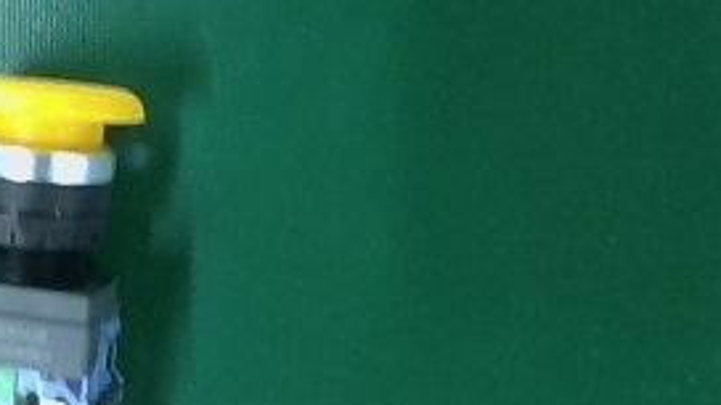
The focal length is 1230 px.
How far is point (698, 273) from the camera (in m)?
0.247
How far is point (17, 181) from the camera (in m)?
0.243
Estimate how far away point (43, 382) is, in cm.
23.8
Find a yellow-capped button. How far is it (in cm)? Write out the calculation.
Pixel: (41, 112)
Endpoints: (41, 149), (47, 78)
Apparent span = √((47 - 41)² + (149 - 78)²) = 71 px
True span ≈ 1.5 cm
Depth = focal length × true span / apparent span = 1230 × 1.5 / 71 = 26.0 cm
